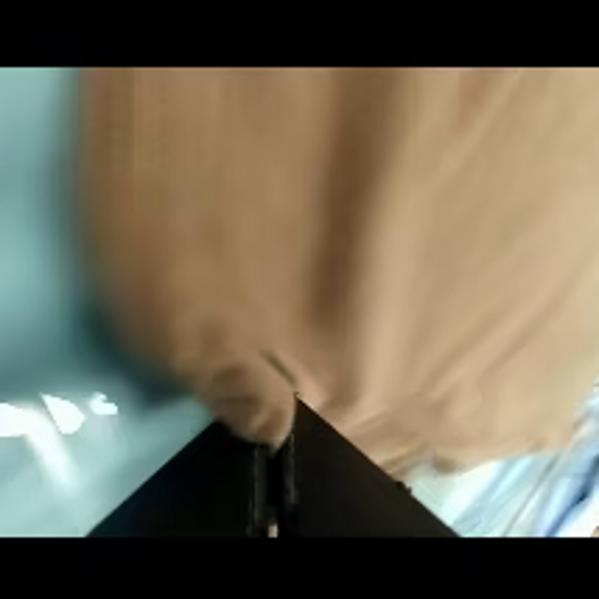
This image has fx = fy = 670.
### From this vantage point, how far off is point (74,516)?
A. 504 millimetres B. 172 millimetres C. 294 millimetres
B.

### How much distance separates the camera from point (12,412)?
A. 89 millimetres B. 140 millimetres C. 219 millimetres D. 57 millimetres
B.

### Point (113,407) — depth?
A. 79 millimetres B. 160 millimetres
B.

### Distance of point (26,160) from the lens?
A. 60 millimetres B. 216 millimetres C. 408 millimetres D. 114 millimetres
D.

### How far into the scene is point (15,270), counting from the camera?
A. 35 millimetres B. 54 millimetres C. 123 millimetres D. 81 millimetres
C.

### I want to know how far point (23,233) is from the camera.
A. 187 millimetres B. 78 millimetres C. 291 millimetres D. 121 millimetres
D.

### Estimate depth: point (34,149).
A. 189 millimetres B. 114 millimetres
B.

